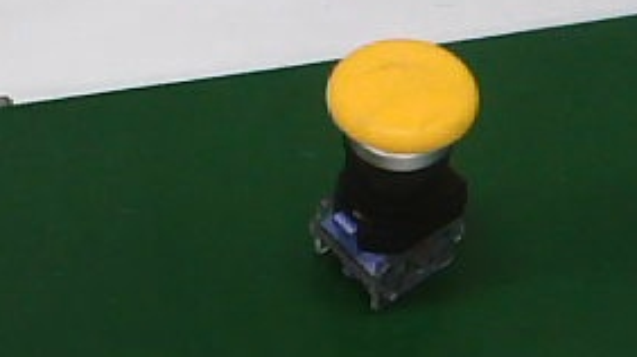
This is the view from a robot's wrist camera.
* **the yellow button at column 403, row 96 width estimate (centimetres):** 3.7
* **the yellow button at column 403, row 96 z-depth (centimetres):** 27.0
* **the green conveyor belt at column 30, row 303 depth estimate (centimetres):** 32.9
